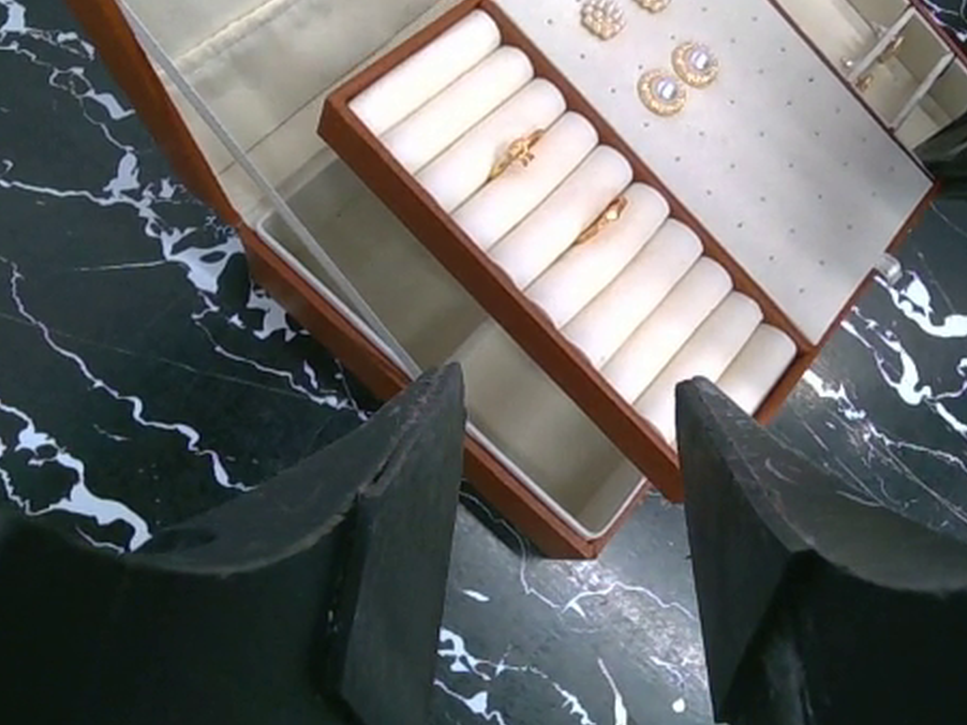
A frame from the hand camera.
Operator: In the direction the gripper is pointing, how far off is the marble?
Robot: The marble: 9.7 centimetres.
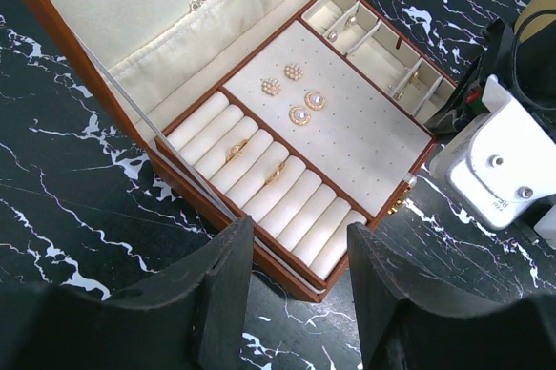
Operator: In the direction the gripper is pointing, how far off is the marble at column 92, row 222?
Robot: The marble at column 92, row 222: 8.8 centimetres.
